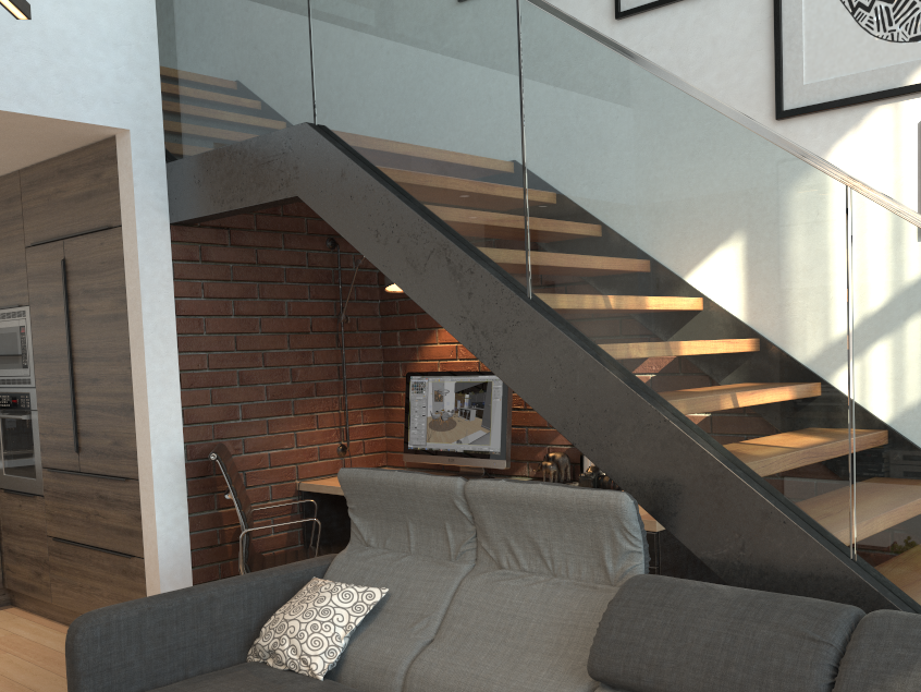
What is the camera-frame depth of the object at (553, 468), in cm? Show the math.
Edges: (531, 475), (574, 475)
Physical size across the view: about 19.9 cm
Size in the image = 574 - 531 = 43 px
Focal length: about 970 px
Depth = focal length * physical size / size in the image = 970 * 19.9 / 43 = 448.9 cm
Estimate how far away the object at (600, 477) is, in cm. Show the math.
Edges: (579, 484), (621, 488)
Physical size across the view: about 18.3 cm
Size in the image = sqrt((621 - 579)^2 + (488 - 484)^2) = 42 px
Depth = focal length * physical size / size in the image = 970 * 18.3 / 42 = 422.6 cm
